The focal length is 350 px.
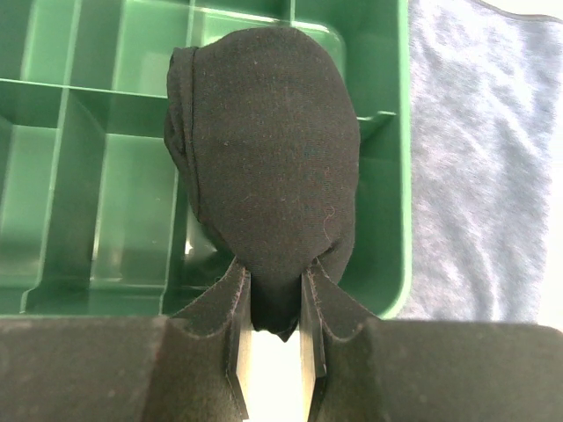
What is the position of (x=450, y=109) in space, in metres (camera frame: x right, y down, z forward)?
(0.138, -0.086, 0.280)

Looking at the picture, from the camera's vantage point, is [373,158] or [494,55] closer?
[373,158]

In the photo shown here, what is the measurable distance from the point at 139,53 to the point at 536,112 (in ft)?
1.05

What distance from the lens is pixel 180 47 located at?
258 millimetres

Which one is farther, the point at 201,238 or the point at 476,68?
the point at 476,68

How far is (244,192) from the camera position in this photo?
11.6cm

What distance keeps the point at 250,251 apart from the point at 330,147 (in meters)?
0.04

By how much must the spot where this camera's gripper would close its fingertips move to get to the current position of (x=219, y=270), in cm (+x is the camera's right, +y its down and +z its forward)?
(-4.2, 1.9, 8.9)

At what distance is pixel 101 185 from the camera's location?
0.24m

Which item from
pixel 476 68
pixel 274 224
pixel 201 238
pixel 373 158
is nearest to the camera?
pixel 274 224

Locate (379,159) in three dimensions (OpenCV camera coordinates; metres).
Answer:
(0.059, -0.033, 0.208)

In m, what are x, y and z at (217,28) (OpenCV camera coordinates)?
(-0.049, -0.144, 0.264)

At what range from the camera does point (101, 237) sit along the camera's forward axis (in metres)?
0.23

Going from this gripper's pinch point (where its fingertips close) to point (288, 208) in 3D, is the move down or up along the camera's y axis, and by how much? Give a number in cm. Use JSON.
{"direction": "up", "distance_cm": 2.1}

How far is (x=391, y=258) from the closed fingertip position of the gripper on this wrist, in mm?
71

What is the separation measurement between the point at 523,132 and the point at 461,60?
0.258 feet

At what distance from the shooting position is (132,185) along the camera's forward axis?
241 millimetres

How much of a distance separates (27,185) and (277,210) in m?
0.20

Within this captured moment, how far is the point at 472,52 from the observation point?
28.9 centimetres

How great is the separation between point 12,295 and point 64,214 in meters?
0.07

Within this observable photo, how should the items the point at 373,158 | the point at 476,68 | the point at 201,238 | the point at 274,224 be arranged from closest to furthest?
the point at 274,224 < the point at 373,158 < the point at 201,238 < the point at 476,68

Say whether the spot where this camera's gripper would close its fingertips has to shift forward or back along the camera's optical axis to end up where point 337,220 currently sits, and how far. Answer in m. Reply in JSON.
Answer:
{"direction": "back", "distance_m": 0.030}

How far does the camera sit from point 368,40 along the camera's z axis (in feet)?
0.78

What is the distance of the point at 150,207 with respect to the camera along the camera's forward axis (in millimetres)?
241

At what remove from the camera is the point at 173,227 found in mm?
213

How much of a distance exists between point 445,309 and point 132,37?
1.010ft

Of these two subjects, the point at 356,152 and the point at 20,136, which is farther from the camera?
the point at 20,136
